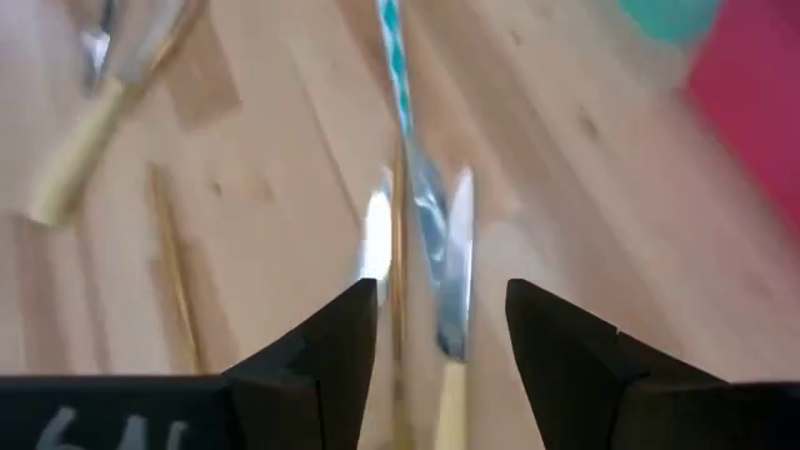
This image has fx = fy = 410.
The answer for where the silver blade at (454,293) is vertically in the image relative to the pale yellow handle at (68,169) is down.
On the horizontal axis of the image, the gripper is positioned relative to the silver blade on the left.
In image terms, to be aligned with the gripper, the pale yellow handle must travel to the right.
